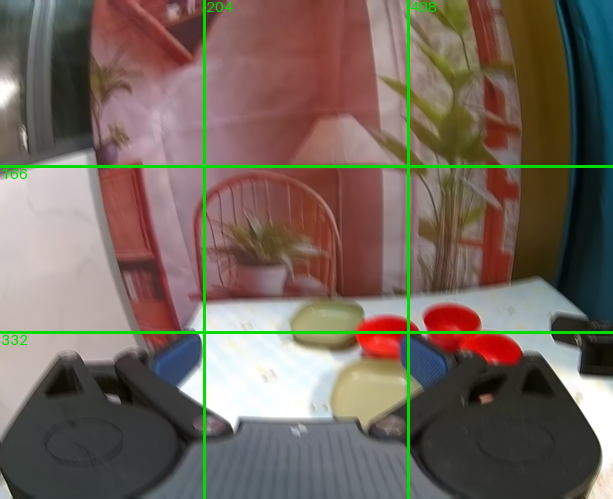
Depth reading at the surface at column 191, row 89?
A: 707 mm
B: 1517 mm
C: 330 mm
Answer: A: 707 mm
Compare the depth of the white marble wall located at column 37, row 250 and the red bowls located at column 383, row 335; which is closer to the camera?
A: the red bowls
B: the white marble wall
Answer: A: the red bowls
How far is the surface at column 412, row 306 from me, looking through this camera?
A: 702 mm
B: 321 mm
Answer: A: 702 mm
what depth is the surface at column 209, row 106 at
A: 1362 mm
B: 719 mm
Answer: B: 719 mm
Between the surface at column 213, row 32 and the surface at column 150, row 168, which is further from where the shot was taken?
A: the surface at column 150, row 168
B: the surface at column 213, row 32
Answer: A: the surface at column 150, row 168
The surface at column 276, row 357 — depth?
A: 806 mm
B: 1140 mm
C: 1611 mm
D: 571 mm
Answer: D: 571 mm
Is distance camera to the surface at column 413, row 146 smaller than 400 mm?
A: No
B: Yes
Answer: A: No
